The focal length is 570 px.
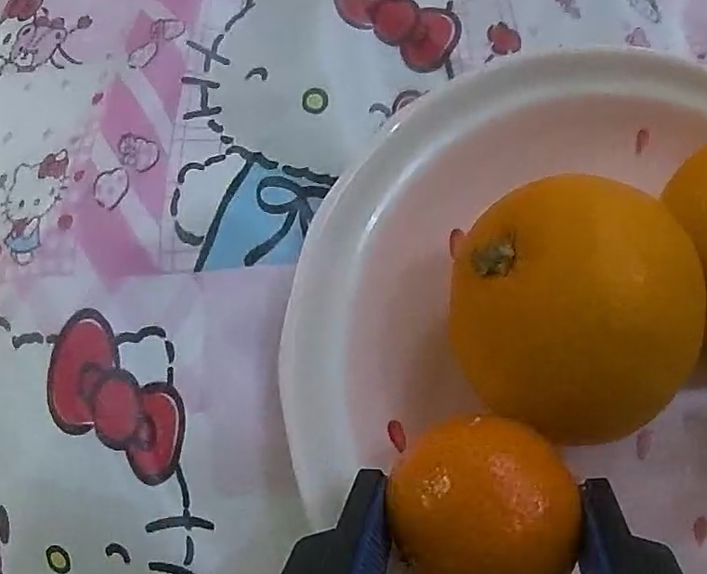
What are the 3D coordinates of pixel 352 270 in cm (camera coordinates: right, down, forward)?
(0.0, -0.4, 14.6)

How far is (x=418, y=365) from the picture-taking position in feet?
0.488

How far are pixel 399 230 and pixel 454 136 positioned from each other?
32 mm

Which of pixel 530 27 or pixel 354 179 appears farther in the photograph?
pixel 530 27

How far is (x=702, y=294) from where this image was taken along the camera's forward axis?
0.106m

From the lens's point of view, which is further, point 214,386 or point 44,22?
point 44,22

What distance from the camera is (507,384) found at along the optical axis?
115mm

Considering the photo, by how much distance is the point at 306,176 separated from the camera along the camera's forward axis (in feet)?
0.562

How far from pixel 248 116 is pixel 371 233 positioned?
64mm

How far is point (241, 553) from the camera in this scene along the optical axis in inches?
5.28

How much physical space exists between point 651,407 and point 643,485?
43 millimetres

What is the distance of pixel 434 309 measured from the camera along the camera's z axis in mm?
155

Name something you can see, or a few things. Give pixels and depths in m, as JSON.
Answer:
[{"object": "white plate", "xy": [347, 235], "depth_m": 0.147}, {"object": "Hello Kitty cloth", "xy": [106, 123], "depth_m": 0.170}]

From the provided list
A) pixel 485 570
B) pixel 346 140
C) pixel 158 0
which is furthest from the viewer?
pixel 158 0

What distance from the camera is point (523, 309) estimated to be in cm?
10.9

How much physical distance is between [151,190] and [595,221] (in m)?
0.124

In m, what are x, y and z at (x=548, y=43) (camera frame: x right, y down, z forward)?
(0.062, -0.085, 0.175)

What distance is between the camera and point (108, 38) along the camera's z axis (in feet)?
0.617
